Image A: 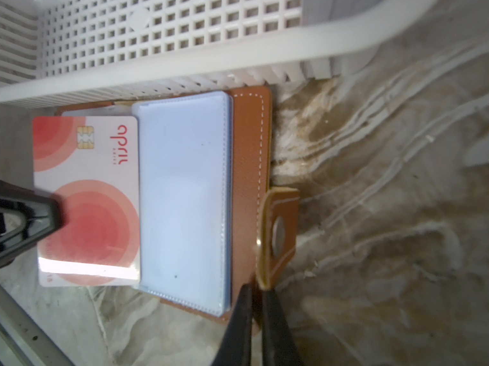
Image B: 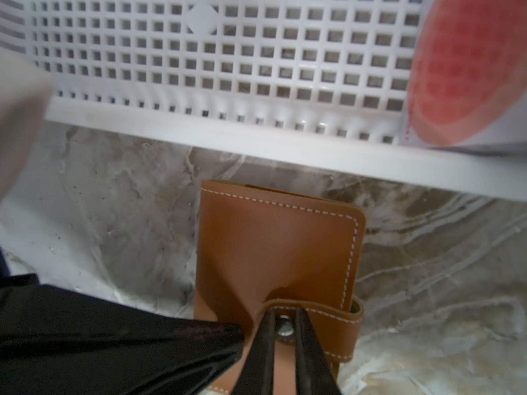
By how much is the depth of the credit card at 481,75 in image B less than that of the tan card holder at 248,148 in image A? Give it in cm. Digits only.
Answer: 4.1
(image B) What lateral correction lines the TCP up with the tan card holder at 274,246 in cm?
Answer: left by 0.3
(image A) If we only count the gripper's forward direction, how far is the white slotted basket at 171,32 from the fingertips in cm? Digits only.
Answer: 8.0
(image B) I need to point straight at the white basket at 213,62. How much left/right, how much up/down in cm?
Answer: left by 3.2, then up by 9.3
